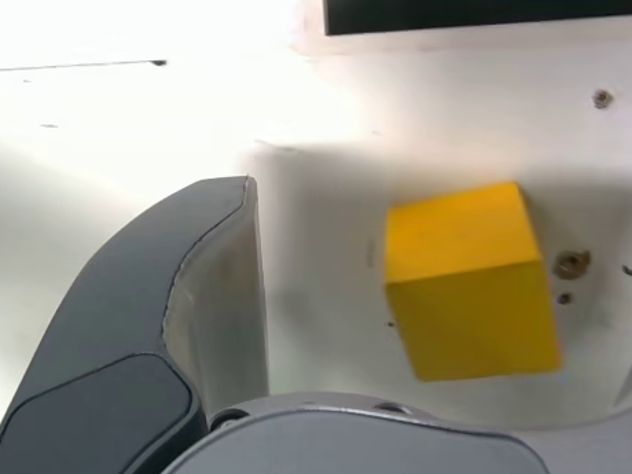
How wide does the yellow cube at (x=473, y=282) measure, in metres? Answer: ~0.039 m
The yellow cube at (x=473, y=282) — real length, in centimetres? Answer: ~5.5 cm
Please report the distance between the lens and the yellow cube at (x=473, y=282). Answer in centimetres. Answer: ~13.5 cm
